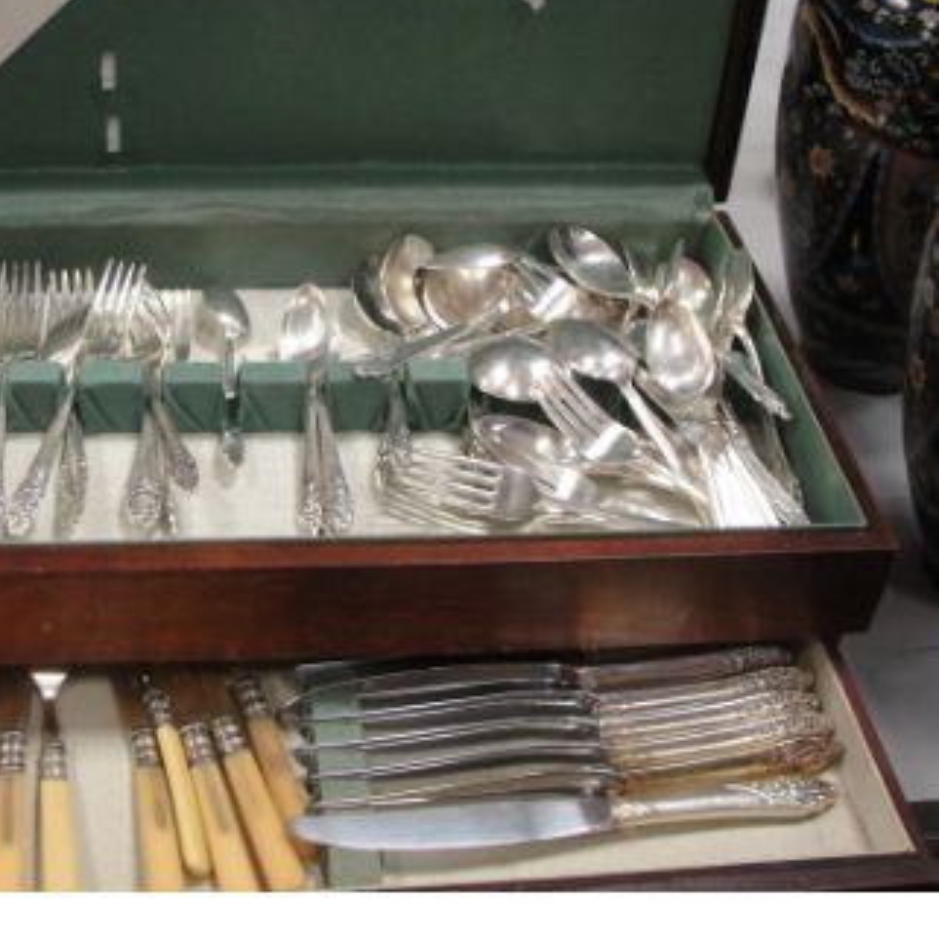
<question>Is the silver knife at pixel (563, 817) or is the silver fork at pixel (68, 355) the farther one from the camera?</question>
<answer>the silver fork</answer>
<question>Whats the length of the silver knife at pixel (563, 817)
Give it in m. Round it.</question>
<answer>0.21 m</answer>
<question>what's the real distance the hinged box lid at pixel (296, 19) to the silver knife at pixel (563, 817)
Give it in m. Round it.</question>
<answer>0.40 m</answer>
